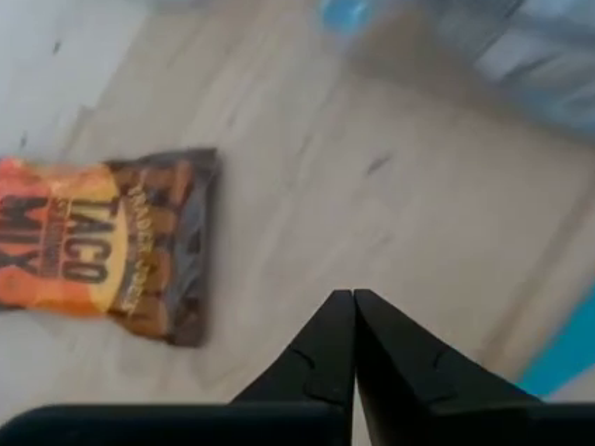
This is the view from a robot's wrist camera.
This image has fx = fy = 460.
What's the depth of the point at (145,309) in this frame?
177 mm.

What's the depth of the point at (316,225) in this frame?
172 mm.

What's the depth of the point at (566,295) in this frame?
144 mm.

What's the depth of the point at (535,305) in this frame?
147 mm.

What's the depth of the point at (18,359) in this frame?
211 mm.

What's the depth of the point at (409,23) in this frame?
167 mm.

